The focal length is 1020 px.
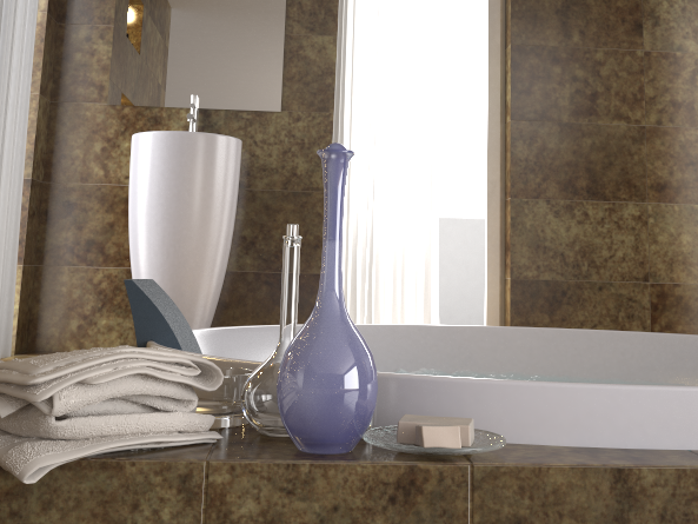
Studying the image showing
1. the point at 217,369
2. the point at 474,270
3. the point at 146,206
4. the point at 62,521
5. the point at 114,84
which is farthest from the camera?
the point at 474,270

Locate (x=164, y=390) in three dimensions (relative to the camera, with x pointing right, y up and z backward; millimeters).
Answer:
(-244, -164, -1411)

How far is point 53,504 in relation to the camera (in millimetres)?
1334

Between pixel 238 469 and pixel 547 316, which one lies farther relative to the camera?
pixel 547 316

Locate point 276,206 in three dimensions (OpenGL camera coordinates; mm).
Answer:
(-323, 248, -4552)

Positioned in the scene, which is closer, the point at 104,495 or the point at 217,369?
the point at 104,495

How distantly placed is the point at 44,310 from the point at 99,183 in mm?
578

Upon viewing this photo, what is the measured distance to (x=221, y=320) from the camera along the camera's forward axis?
453 cm

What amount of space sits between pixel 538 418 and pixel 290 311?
0.39m

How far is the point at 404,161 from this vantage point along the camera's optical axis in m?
4.55

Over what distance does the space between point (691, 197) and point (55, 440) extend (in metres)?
3.88

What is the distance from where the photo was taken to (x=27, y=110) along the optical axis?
12.9 ft

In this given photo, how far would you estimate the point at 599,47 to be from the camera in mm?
4639

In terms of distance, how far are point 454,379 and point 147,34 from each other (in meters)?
3.37

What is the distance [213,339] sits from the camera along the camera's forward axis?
2692mm

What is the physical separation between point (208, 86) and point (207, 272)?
2.93ft

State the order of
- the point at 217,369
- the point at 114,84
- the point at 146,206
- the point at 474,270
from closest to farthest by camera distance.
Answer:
1. the point at 217,369
2. the point at 146,206
3. the point at 114,84
4. the point at 474,270

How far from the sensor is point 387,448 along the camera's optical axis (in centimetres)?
138

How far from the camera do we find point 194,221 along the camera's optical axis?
4111mm

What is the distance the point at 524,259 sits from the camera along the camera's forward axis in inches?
181

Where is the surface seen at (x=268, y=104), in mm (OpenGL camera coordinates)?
(-362, 705, -4544)

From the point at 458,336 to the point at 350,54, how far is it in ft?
5.90

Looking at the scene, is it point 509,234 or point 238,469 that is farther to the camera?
point 509,234
